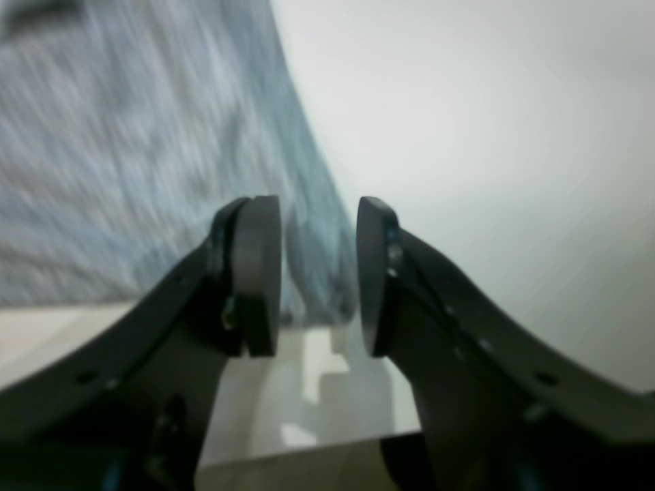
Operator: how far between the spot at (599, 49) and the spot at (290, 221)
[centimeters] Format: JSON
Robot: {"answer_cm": 17.4}
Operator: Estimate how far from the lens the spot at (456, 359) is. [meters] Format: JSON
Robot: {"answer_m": 0.064}
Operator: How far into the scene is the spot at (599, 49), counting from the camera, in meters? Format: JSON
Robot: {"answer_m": 0.178}
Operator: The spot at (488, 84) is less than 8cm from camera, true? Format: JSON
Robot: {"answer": false}
